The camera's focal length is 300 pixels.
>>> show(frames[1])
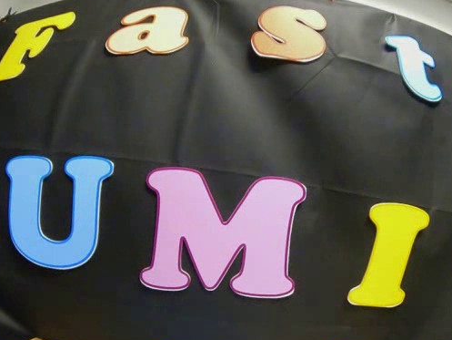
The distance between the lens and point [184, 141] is 62.5 centimetres.
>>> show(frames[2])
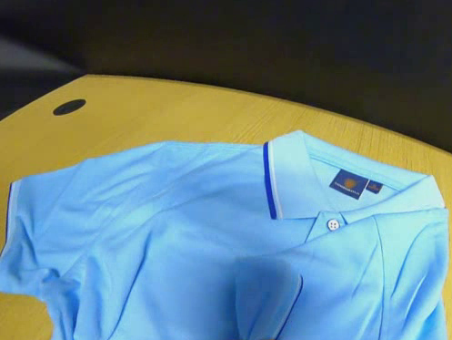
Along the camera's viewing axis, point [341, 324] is 13.6 centimetres out.
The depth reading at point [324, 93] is 33.6 centimetres.
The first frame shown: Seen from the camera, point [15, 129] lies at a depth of 63.4 centimetres.
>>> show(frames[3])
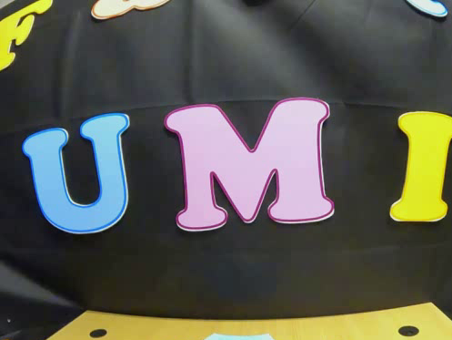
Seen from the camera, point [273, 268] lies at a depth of 64.4 centimetres.
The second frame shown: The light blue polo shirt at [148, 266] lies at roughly 17.6 centimetres from the camera.
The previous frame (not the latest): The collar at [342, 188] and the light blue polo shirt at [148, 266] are 17.4 centimetres apart.
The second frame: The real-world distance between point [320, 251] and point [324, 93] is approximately 23.8 centimetres.
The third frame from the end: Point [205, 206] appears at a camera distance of 60.1 centimetres.
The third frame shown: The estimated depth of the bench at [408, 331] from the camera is 47.3 centimetres.
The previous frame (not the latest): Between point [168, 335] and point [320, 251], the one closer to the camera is point [168, 335].
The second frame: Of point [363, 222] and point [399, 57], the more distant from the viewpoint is point [399, 57].
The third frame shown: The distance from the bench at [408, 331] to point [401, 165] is 43.9 centimetres.
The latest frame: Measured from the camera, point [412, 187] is 57.2 centimetres away.
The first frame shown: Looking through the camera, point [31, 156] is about 61.3 centimetres away.
